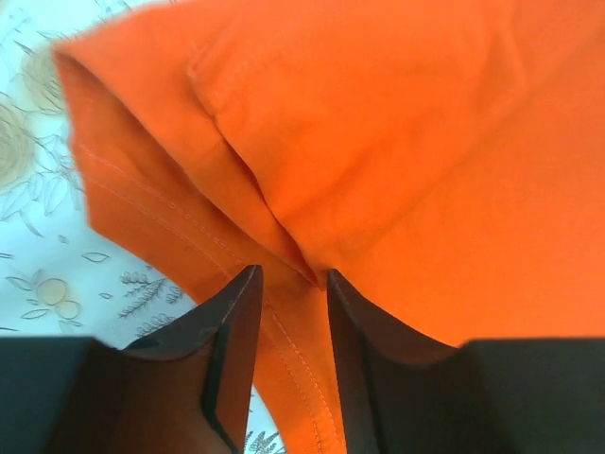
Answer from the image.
- how far away is the spot at column 301, row 39 from the camera in this shot
[inches] Leave out the unit.
= 5.2
- how far away is the spot at column 307, row 375 from the camera in this shot
[inches] Leave out the unit.
= 6.8
- how far away is the spot at column 364, row 243 from the camera in this shot
[inches] Leave out the unit.
= 6.1
- how far away is the spot at column 74, row 233 from the camera in this shot
[inches] Leave out the unit.
= 6.1
- how far away is the spot at column 189, row 51 from the camera in this shot
[inches] Leave out the unit.
= 5.0
- how far away is the spot at column 298, row 269 from the camera in this shot
[inches] Leave out the unit.
= 6.2
